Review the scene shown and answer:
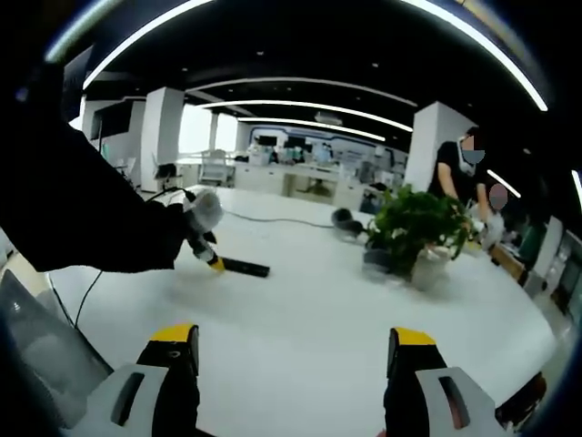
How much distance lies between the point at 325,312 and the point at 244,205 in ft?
2.341

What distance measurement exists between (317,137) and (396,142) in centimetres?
223.0

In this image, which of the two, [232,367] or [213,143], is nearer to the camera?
[232,367]

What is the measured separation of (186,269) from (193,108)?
497.6 cm

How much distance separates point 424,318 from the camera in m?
0.356

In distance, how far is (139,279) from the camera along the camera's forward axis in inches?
13.35

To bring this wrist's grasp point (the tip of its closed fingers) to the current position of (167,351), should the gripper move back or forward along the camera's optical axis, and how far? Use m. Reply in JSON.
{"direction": "back", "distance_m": 0.061}

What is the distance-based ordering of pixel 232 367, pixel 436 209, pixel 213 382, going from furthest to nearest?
1. pixel 436 209
2. pixel 232 367
3. pixel 213 382

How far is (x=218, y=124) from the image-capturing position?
4.448 meters

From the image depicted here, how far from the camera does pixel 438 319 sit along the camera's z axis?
1.146ft

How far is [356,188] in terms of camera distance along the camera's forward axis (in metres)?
2.553

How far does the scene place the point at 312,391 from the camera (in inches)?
8.24

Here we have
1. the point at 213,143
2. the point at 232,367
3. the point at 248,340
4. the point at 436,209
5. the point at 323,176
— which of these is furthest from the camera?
the point at 213,143

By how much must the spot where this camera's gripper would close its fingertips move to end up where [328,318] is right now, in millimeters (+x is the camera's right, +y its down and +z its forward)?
(62, 107, 225)

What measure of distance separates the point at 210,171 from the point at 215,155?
0.294 m

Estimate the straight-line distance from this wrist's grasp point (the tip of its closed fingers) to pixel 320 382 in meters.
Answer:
0.191

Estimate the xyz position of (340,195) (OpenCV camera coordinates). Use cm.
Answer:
(70.0, -58.3, 265.9)

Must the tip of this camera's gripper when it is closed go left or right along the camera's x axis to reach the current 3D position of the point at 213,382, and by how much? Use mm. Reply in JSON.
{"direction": "left", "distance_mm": 122}

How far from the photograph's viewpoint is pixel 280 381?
0.726ft

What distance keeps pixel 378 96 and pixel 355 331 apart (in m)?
3.926

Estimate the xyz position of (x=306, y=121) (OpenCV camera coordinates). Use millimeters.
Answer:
(392, -3139, 4608)

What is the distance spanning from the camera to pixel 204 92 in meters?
3.321

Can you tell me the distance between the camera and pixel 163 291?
1.089 ft

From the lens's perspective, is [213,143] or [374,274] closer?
[374,274]

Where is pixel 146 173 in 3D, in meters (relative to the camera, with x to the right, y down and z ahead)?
(-3.014, -1.303, 3.019)

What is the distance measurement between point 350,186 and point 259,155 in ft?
4.903
